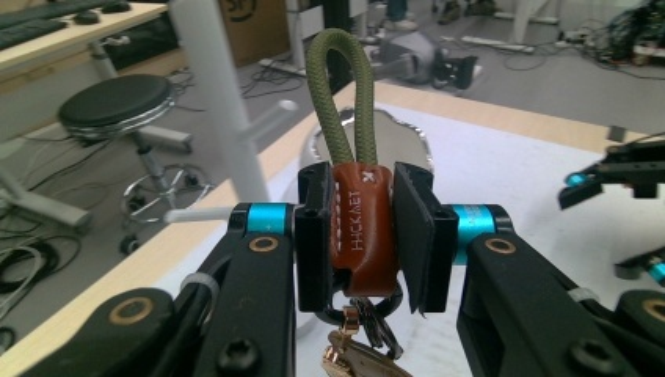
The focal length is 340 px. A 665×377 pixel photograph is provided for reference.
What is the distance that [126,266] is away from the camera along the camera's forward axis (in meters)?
0.36

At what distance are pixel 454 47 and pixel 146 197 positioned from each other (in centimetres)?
251.5

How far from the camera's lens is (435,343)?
27.9 cm

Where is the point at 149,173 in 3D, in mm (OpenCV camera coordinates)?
(-625, -48, 1167)

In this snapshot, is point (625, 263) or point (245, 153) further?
point (625, 263)

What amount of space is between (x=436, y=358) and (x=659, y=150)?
267 mm

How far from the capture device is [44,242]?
47.58 inches

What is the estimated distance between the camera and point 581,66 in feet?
7.74

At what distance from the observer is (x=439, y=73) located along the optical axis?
201.5 centimetres

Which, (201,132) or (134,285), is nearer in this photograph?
(134,285)

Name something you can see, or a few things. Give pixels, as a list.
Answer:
- key ring (359,228)

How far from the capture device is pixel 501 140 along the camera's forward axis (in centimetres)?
49.9

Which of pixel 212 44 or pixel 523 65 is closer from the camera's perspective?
pixel 212 44

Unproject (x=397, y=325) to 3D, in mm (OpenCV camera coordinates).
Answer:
(57, 119, 292)

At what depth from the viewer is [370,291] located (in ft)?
0.29

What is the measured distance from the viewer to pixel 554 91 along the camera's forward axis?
2.08 m

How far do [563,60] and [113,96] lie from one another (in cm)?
284.2

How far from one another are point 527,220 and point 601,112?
2.01 m
